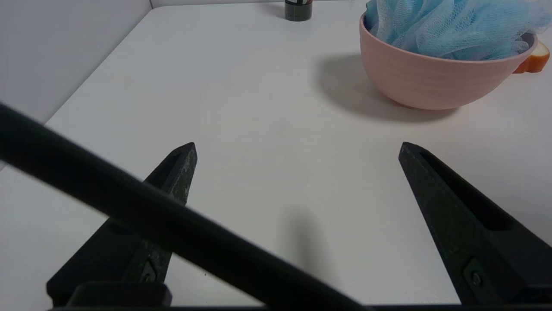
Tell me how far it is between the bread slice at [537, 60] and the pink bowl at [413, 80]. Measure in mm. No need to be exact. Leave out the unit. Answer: 210
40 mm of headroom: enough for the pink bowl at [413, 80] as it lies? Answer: No
